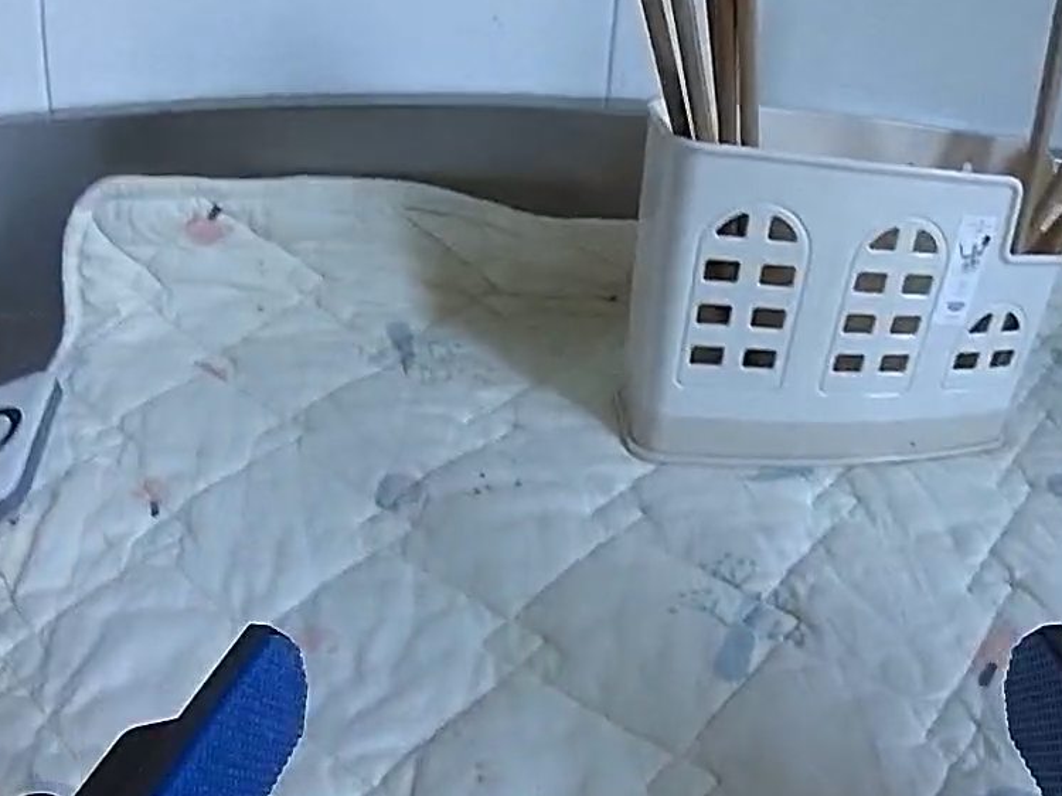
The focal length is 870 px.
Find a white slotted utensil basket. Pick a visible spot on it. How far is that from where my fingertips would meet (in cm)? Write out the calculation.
Where the fingertips would meet: at (653, 613), depth ≈ 13.1 cm
White slotted utensil basket: at (824, 305), depth ≈ 34.9 cm
Ahead = object depth - fingertip depth = 34.9 - 13.1 = 21.8 cm
Right of the fingertips ≈ 6.9 cm
Down from the fingertips ≈ -6.7 cm
Total distance = sqrt(ahead^2 + right^2 + down^2) = sqrt(21.8^2 + 6.9^2 + (-6.7)^2) = 23.8 cm
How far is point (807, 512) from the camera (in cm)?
36.1
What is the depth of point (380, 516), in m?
0.327
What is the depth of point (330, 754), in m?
0.234
